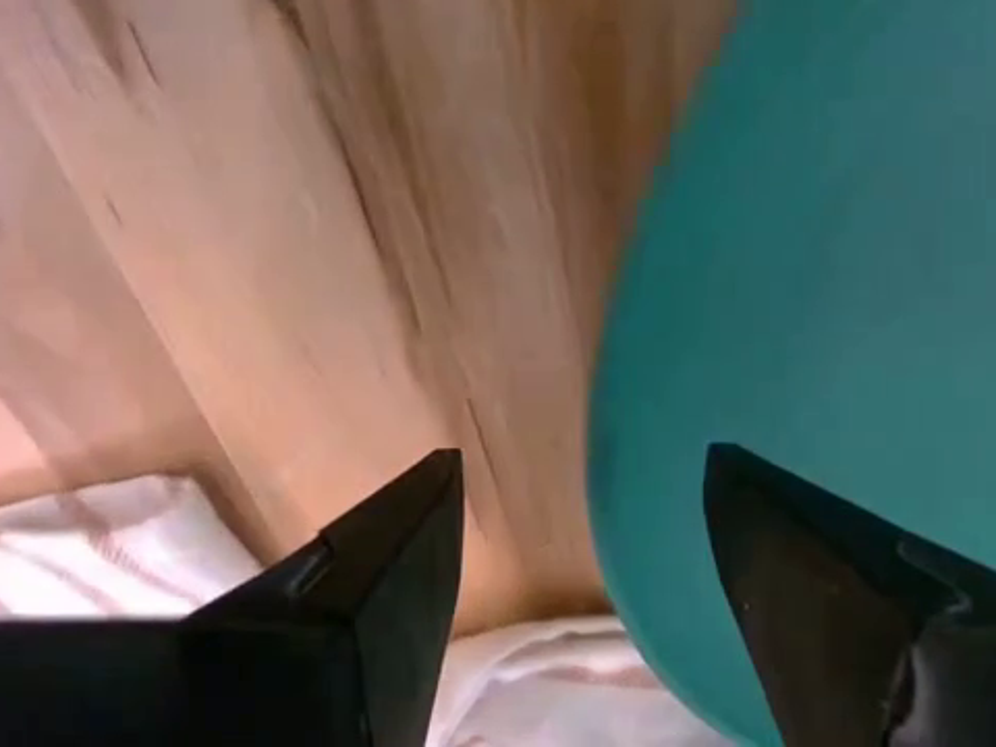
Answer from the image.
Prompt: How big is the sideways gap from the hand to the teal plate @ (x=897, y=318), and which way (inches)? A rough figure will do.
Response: Something like 3 in to the right.

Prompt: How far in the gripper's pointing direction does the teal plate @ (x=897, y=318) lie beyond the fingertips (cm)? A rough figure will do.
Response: 4 cm or so.

